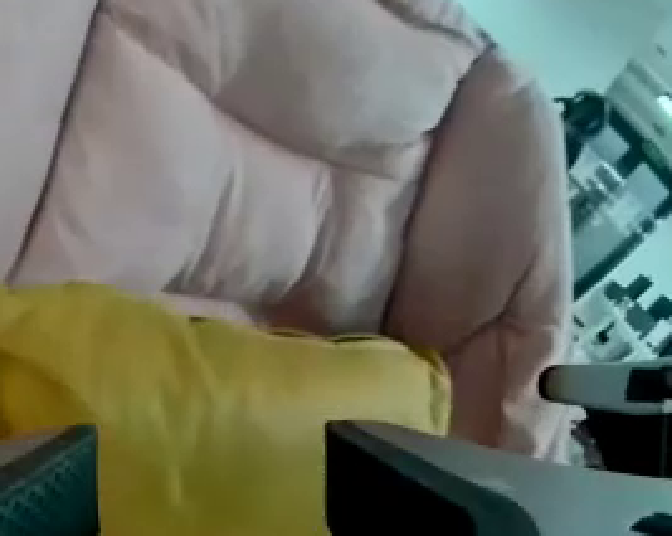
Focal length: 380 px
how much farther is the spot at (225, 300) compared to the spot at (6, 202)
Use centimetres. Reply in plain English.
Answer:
Around 17cm, I think.
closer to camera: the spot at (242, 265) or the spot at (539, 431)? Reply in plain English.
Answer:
It looks like the spot at (242, 265) is nearer.
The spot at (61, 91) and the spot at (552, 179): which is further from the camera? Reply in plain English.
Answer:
The farther one is the spot at (552, 179).
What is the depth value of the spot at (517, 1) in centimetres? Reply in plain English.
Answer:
That's 289cm.
